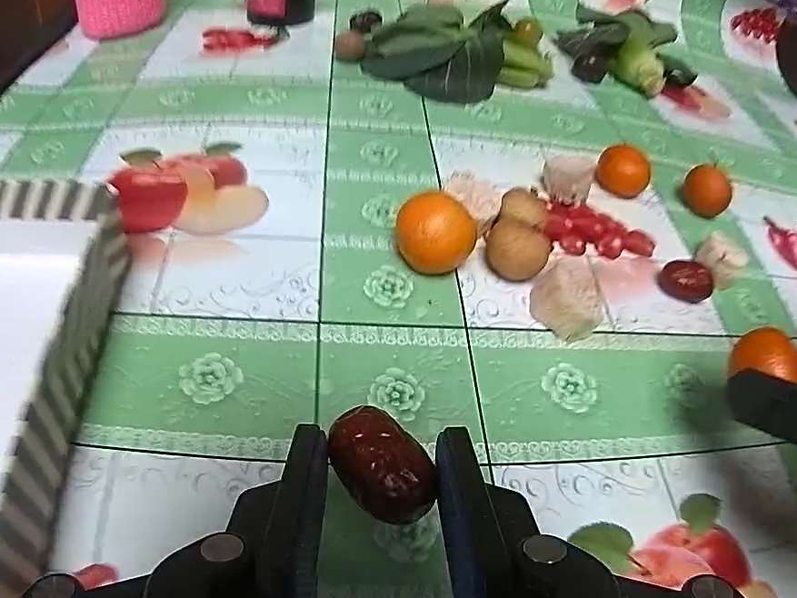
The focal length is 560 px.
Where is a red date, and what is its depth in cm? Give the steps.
Location: (377, 458)
Endpoints: (335, 421), (426, 512)
Apparent size = sqrt((426 - 335)^2 + (512 - 421)^2) = 129 px
Actual size: about 2.8 cm
Distance = focal length * actual size / apparent size = 560 * 2.8 / 129 = 12.2 cm
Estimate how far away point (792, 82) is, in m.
0.515
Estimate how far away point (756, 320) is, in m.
0.245
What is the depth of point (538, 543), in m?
0.079
